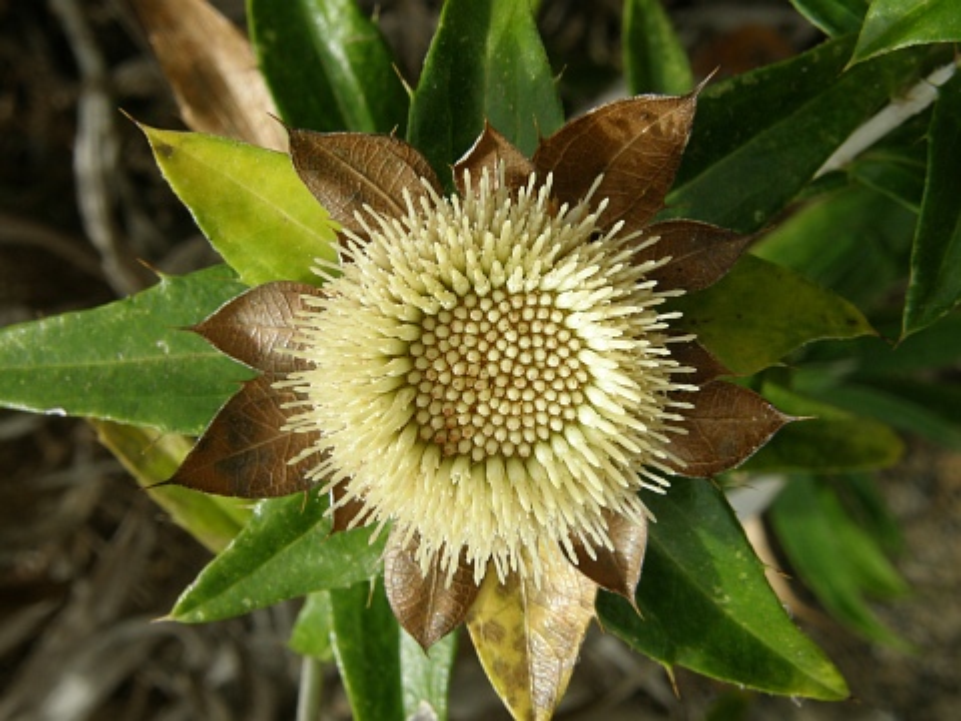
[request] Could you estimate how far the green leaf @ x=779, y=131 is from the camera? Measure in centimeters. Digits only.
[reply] 12.9
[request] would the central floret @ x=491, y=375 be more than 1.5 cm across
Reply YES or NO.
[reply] YES
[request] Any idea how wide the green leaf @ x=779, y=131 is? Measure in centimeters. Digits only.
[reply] 1.0
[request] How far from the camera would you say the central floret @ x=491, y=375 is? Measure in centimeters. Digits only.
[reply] 11.8
